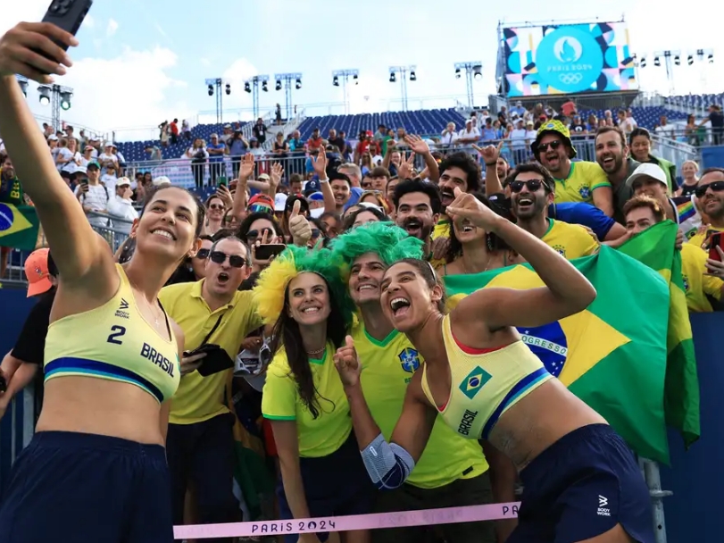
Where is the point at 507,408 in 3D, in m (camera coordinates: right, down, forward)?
(0.62, 0.58, 3.00)

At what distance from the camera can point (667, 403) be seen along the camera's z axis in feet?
14.6

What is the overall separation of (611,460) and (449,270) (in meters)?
2.23

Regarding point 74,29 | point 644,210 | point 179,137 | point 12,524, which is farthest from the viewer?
point 179,137

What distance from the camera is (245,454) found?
4.86 meters

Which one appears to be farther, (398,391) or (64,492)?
(398,391)

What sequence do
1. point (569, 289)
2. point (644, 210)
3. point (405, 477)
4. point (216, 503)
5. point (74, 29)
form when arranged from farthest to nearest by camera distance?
point (644, 210) > point (216, 503) > point (405, 477) > point (569, 289) > point (74, 29)

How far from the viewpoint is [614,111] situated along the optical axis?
103 feet

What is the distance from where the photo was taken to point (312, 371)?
399 cm

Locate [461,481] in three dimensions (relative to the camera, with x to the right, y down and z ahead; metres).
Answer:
(0.55, 1.16, 3.92)

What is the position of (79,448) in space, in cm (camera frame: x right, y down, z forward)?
(-96, 60, 241)

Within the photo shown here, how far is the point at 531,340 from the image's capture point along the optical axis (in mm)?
4329

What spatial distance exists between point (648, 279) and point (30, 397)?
4.14 m

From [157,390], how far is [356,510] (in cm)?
168

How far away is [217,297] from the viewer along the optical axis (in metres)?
4.68

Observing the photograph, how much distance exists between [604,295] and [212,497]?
268cm

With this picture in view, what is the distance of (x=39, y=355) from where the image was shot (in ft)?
15.7

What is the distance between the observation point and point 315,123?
1391 inches

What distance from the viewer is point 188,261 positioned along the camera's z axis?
603 centimetres

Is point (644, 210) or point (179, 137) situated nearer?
point (644, 210)

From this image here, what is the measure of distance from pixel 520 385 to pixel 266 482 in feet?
8.39

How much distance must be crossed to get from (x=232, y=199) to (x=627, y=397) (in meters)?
5.74

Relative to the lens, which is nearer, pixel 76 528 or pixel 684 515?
pixel 76 528
